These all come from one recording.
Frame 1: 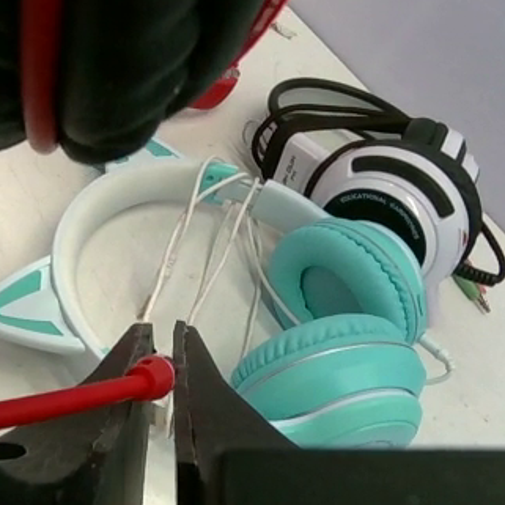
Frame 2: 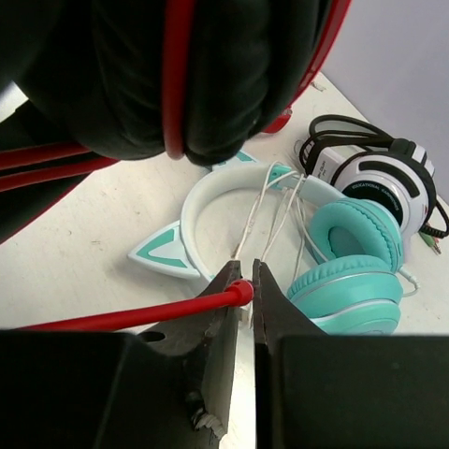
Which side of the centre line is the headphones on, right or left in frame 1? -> right
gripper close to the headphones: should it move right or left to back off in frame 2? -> left
